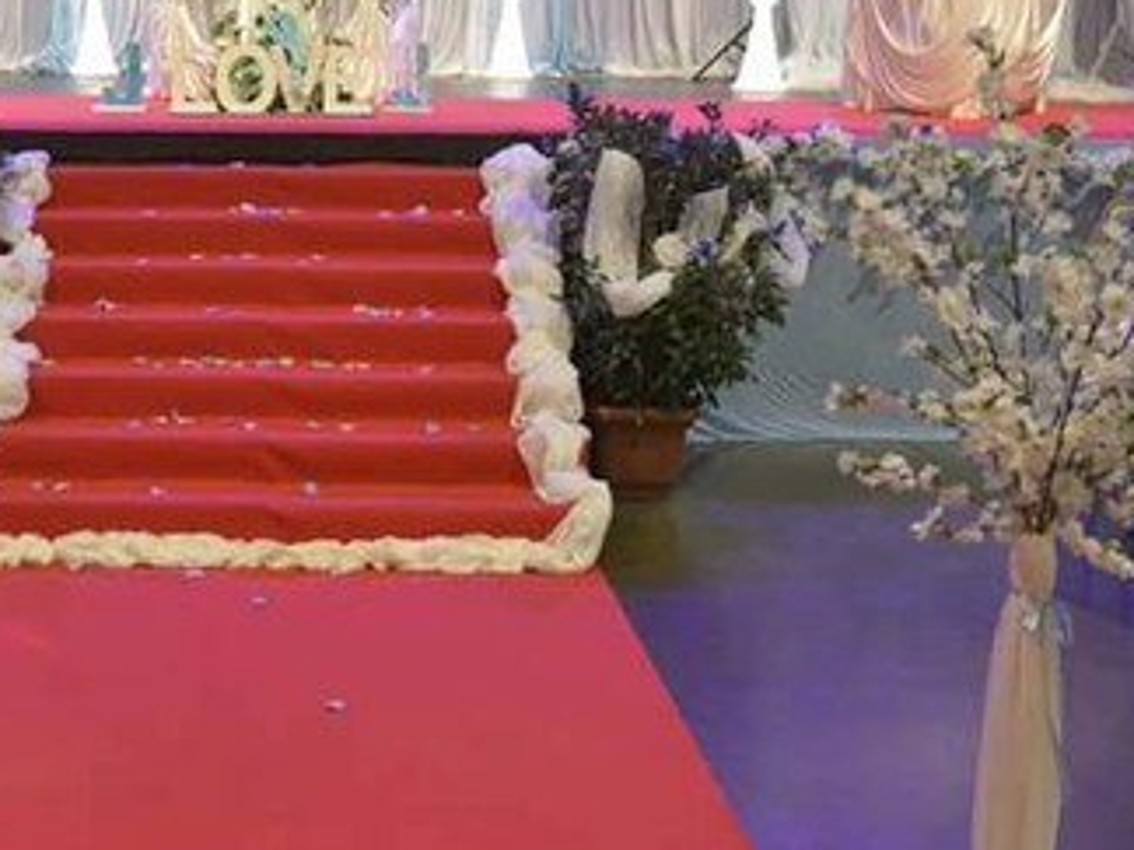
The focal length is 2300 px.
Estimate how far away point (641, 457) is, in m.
6.961
